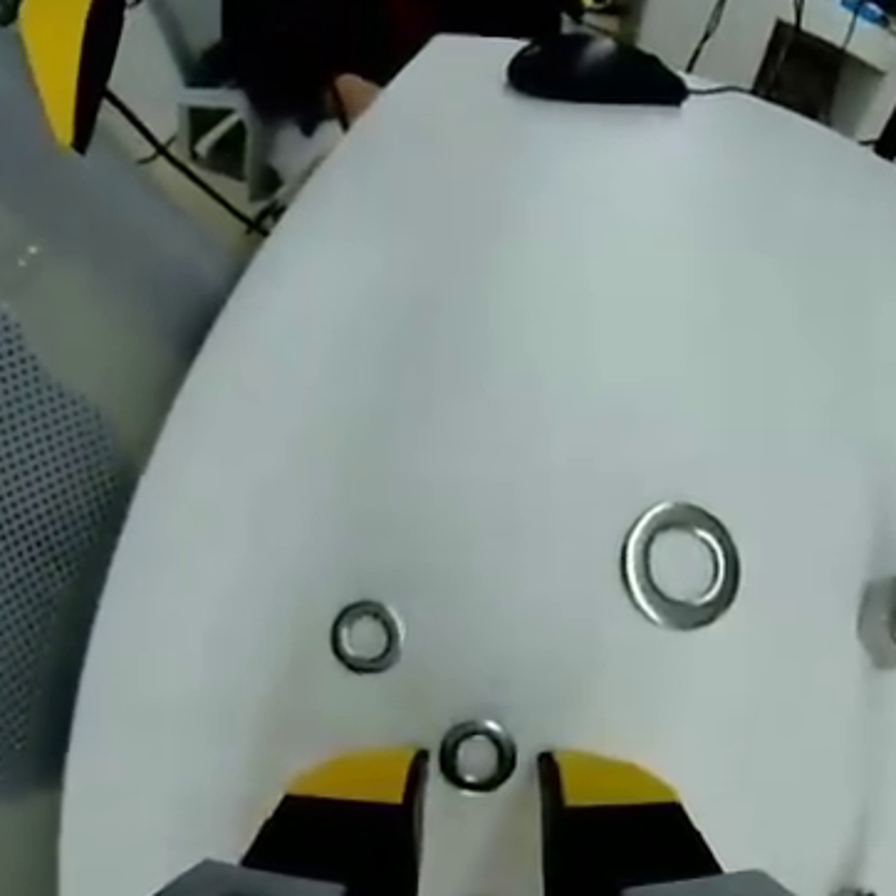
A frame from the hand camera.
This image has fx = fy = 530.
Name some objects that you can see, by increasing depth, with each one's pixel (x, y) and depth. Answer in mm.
1. silver metal washer: [459, 736]; 121 mm
2. silver metal washer: [652, 602]; 130 mm
3. silver metal washer: [362, 612]; 131 mm

